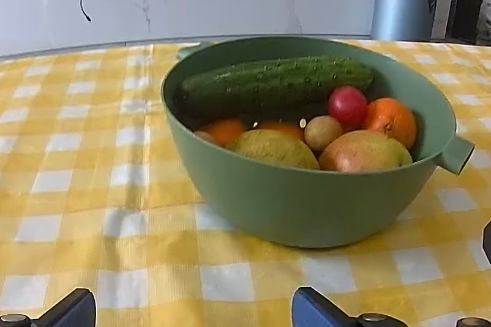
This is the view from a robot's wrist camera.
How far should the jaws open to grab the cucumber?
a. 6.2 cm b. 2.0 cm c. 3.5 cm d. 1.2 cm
c. 3.5 cm
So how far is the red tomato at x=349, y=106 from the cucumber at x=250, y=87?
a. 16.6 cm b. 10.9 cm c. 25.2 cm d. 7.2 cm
d. 7.2 cm
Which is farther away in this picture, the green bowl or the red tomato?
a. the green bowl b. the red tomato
b. the red tomato
